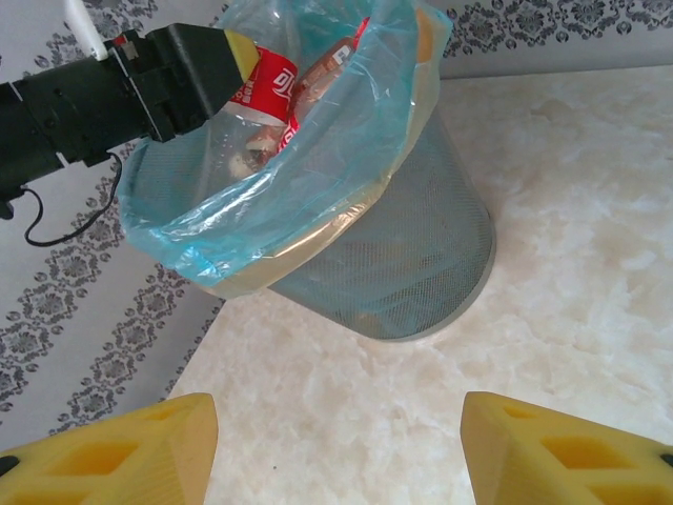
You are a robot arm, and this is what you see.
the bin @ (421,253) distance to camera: 354 millimeters
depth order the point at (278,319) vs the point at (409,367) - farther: the point at (278,319)
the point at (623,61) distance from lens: 447 millimeters
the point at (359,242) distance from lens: 316 millimeters
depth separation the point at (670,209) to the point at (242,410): 185 millimeters
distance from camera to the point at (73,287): 583 millimeters
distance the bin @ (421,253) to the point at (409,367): 141 millimeters
